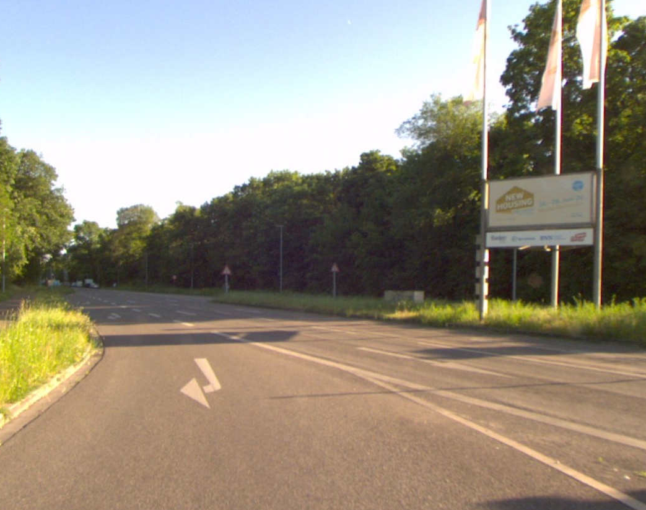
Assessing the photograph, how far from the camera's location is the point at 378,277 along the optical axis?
167 ft

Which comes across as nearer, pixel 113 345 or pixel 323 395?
pixel 323 395

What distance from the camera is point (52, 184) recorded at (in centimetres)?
7488

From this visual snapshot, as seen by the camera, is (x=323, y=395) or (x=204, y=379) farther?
(x=204, y=379)

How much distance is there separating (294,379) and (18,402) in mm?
4433

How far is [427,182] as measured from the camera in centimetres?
4545

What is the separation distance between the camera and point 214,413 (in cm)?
728

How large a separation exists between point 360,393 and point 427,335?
28.5 ft

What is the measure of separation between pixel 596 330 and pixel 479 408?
7.92 m

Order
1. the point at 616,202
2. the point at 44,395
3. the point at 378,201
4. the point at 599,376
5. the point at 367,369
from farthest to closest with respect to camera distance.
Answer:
1. the point at 378,201
2. the point at 616,202
3. the point at 367,369
4. the point at 599,376
5. the point at 44,395

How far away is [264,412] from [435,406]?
2.30 meters

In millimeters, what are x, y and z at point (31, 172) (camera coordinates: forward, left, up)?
(76694, 40575, 11261)

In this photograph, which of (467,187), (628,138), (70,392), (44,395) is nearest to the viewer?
(44,395)

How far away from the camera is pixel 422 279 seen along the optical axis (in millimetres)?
46122

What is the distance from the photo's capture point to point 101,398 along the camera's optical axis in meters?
8.24

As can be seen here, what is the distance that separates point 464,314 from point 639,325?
6184 millimetres

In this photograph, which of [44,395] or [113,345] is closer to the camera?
[44,395]

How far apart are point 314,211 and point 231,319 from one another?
159ft

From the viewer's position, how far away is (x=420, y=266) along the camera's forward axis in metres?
46.3

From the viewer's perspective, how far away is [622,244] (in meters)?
31.6

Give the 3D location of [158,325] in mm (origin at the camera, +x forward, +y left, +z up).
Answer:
(21590, 6495, -2784)

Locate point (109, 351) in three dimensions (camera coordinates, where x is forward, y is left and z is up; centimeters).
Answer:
(1386, 544, -246)

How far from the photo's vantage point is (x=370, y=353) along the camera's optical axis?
13048mm
